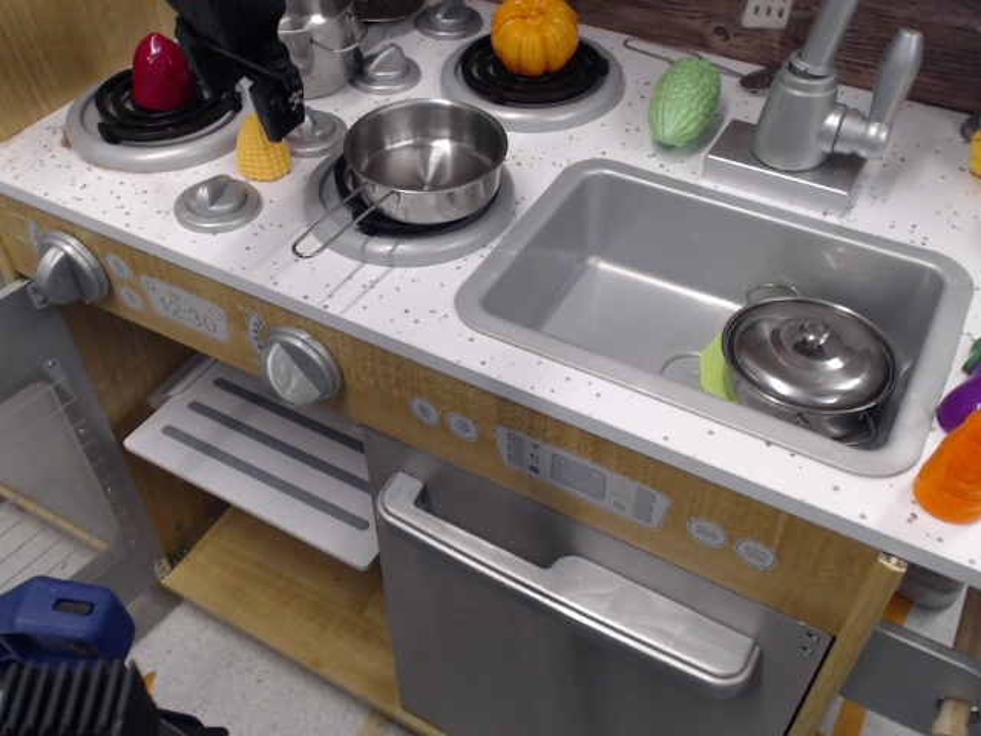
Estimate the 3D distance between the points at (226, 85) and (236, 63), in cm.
5.4
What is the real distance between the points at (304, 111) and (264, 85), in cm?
4.1
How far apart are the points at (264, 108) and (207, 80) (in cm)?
6.8
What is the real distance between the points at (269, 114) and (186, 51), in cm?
7.3
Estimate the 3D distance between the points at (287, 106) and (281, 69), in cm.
2.6
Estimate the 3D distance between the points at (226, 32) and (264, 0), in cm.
2.9
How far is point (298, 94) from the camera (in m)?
0.538
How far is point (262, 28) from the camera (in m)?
0.534
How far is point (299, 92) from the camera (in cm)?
53.8
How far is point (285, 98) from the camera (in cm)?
53.5
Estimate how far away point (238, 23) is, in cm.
51.8
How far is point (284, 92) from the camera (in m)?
0.537
